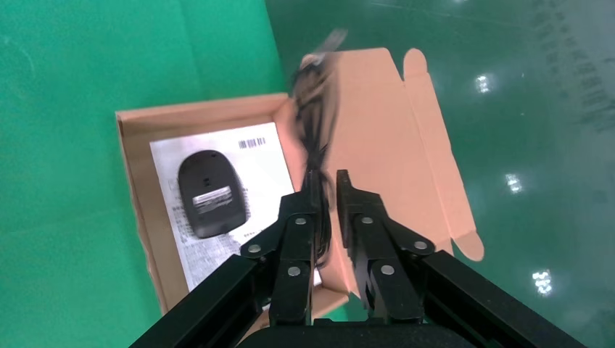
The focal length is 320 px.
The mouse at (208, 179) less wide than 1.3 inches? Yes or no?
no
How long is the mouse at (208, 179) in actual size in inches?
3.6 inches
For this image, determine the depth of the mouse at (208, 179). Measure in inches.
13.0 inches
